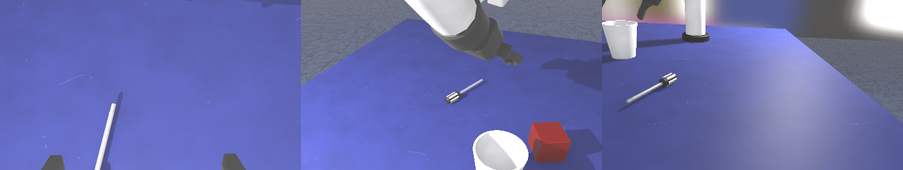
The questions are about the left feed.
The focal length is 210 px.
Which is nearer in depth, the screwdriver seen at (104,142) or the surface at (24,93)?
the screwdriver seen at (104,142)
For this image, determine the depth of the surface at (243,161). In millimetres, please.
212 millimetres.
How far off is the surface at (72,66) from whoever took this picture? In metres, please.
About 0.273 metres from the camera.
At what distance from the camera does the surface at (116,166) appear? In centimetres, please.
The depth is 22.0 centimetres.
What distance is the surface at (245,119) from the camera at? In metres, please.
0.227 metres.
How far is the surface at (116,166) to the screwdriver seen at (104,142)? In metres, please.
Looks like 0.029 metres.
